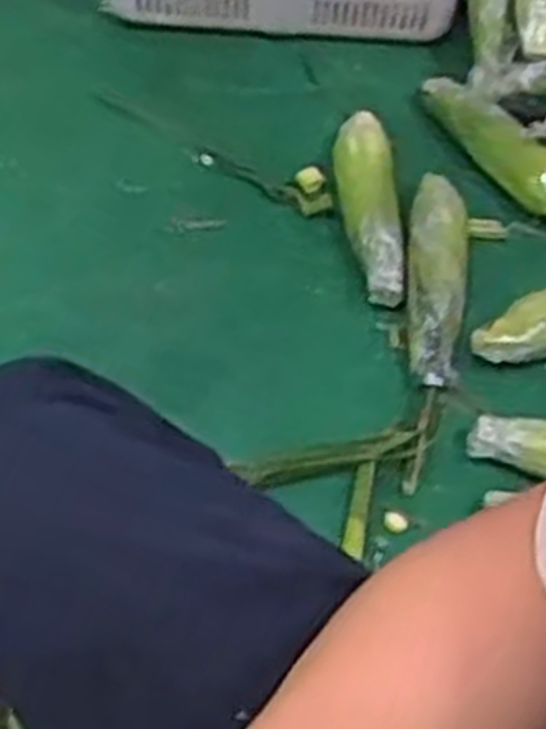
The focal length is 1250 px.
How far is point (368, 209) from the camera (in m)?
1.254
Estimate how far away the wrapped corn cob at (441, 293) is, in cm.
122.2
